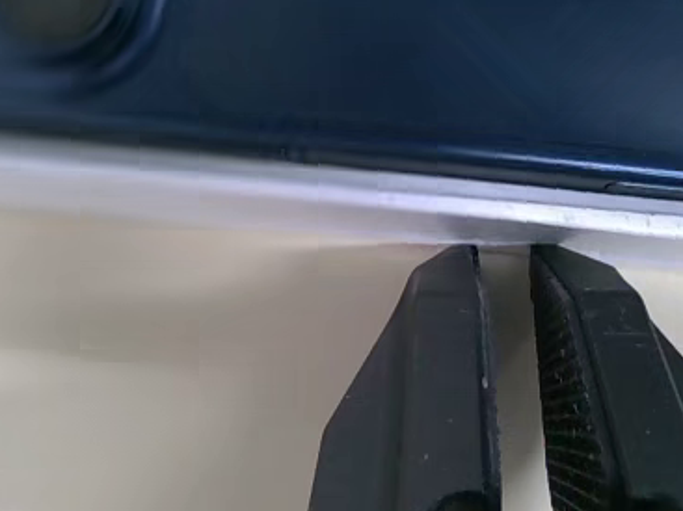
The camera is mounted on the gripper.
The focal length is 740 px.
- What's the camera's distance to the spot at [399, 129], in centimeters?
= 8.6
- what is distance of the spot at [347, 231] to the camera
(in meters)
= 0.094
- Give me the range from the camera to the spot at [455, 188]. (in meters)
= 0.087
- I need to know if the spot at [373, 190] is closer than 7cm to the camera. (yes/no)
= No
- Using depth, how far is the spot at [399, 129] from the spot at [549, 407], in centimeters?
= 3.6
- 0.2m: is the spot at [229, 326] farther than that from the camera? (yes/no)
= No
